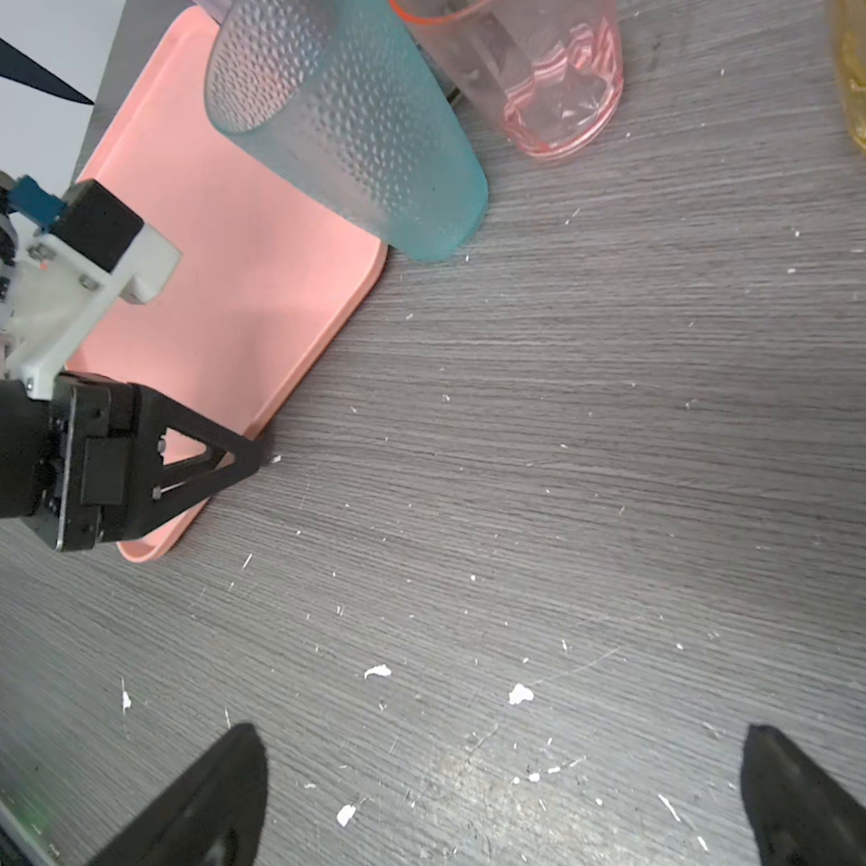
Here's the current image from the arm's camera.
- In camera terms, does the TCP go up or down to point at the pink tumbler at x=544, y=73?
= up
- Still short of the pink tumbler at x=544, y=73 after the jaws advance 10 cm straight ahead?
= yes
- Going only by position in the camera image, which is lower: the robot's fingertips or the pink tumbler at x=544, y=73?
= the robot's fingertips
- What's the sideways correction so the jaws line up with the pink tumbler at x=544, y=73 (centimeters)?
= 1.9 to the right
